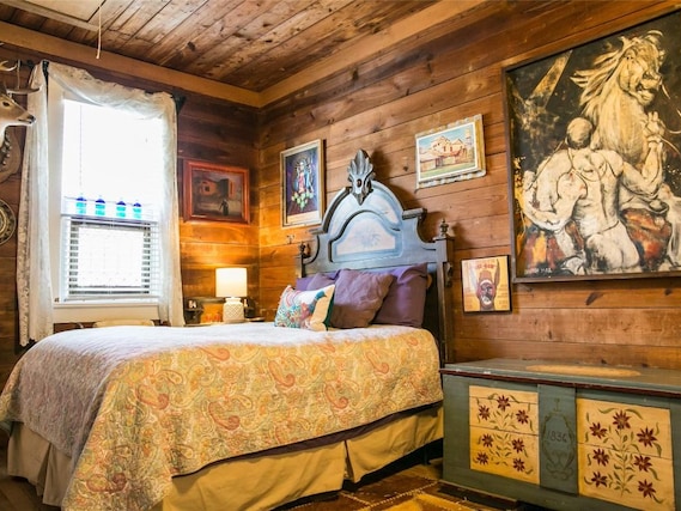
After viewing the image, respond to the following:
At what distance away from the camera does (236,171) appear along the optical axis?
473 cm

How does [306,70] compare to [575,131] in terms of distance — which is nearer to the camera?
[575,131]

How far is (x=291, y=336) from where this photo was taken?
2.61 meters

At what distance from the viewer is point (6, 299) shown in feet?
11.4

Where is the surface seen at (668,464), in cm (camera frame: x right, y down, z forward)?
(118, 75, 191)

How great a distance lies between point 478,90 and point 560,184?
2.68 ft

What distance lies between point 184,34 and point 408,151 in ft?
6.03

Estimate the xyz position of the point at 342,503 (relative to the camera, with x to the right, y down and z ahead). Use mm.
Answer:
(11, 1124, 2401)

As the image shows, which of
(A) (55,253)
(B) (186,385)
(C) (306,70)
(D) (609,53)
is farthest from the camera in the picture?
(C) (306,70)

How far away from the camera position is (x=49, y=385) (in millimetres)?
2397

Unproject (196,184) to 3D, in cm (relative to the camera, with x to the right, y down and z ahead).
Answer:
(-122, -60, 448)

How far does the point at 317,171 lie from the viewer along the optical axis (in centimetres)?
426

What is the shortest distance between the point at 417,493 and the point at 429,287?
121 centimetres

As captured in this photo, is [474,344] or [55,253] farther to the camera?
[55,253]

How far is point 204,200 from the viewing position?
452cm

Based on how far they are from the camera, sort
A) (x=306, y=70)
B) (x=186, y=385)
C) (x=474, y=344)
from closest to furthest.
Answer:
1. (x=186, y=385)
2. (x=474, y=344)
3. (x=306, y=70)

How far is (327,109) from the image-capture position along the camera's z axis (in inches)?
167

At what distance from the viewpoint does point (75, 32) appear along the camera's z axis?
3778 millimetres

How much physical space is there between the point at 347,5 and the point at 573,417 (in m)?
2.79

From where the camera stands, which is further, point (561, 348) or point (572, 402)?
point (561, 348)

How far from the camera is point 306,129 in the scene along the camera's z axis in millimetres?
4435

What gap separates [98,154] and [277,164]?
4.80ft

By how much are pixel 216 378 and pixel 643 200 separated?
2.08m
